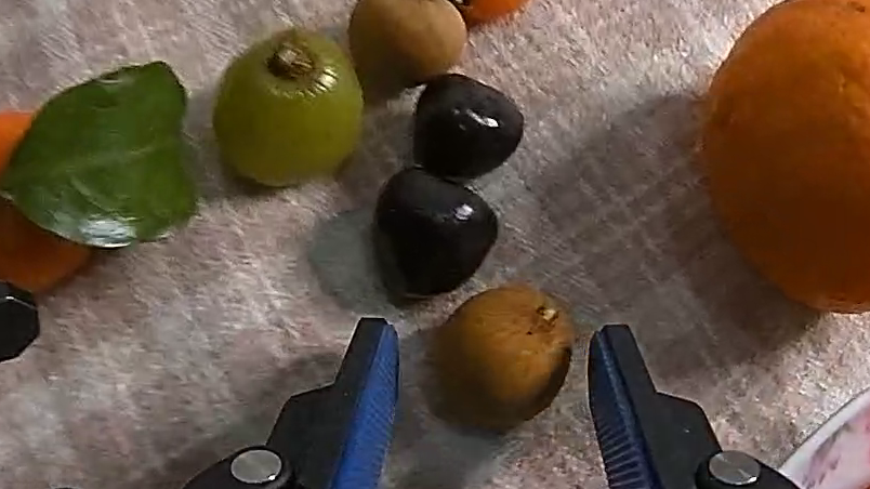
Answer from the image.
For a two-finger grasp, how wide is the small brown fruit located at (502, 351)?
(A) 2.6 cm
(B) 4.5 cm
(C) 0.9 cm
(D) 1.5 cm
A
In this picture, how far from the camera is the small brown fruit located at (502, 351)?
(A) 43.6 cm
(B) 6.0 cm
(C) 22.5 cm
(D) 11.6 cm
D
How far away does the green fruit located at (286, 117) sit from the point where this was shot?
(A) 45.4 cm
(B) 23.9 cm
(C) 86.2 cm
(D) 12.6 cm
D
